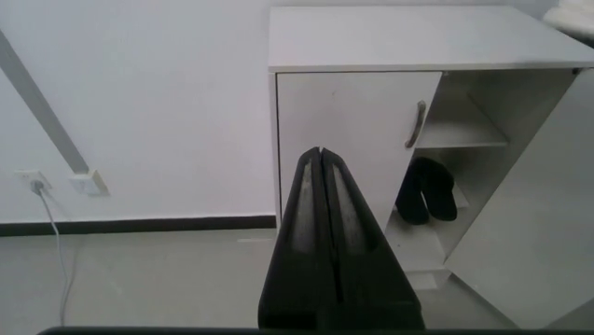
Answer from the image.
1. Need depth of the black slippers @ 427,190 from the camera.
about 27.8 inches
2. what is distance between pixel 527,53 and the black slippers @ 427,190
about 14.4 inches
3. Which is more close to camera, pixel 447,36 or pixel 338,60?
pixel 338,60
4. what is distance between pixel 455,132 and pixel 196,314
about 30.3 inches
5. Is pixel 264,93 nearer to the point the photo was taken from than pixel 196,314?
yes
